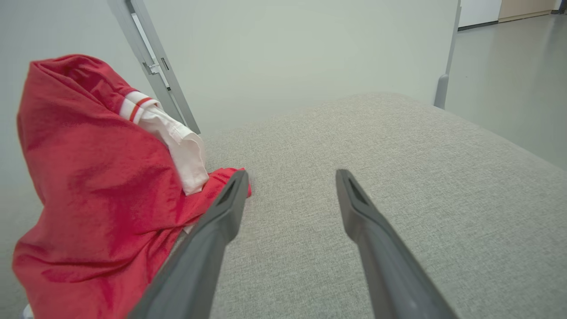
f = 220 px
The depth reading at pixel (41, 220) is 156 millimeters.
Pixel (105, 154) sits 184 millimeters from the camera.
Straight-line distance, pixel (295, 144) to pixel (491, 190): 232 millimeters.
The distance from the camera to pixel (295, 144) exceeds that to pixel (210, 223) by 260 millimeters.
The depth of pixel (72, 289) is 164 millimeters.
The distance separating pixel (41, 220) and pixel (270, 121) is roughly 348 millimeters.
